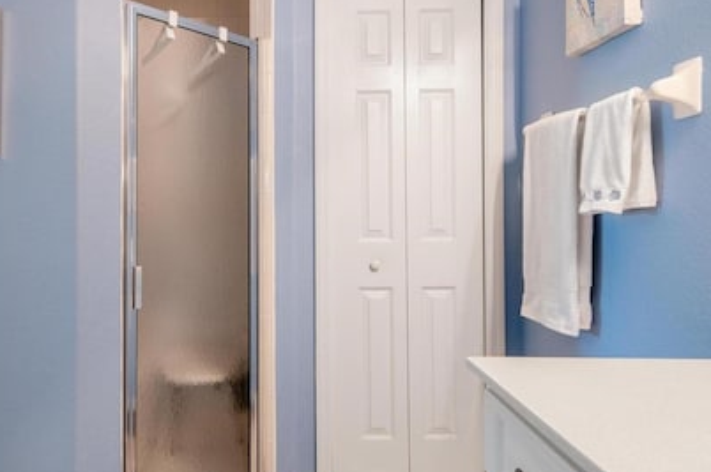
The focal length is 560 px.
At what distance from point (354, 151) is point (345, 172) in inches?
3.6

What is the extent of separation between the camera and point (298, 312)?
2224 mm

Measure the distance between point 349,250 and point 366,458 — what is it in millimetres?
826

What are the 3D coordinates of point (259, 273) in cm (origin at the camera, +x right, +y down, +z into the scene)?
(-38, 14, 212)

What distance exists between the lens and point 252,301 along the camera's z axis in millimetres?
2109

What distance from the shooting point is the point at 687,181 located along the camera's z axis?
127 cm

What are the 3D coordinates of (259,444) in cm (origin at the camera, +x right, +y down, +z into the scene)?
(-38, 79, 215)

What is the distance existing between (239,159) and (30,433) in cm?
110

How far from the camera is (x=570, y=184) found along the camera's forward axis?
159cm

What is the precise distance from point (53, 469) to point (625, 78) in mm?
1853

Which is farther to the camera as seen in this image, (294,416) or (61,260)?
(294,416)

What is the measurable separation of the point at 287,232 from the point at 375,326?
51 cm

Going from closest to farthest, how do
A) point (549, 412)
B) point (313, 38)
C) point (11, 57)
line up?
point (549, 412), point (11, 57), point (313, 38)

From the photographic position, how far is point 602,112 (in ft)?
4.69

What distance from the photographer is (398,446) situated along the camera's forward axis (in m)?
2.31

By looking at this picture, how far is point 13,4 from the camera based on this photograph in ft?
4.57

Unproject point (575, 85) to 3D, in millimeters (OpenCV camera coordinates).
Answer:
(671, -471, 1798)

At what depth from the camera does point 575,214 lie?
160 cm

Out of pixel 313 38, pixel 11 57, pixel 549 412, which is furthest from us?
pixel 313 38

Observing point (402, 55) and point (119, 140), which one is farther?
point (402, 55)

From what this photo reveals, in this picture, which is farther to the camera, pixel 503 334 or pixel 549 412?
pixel 503 334

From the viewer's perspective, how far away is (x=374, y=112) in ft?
7.25

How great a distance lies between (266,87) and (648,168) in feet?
4.26
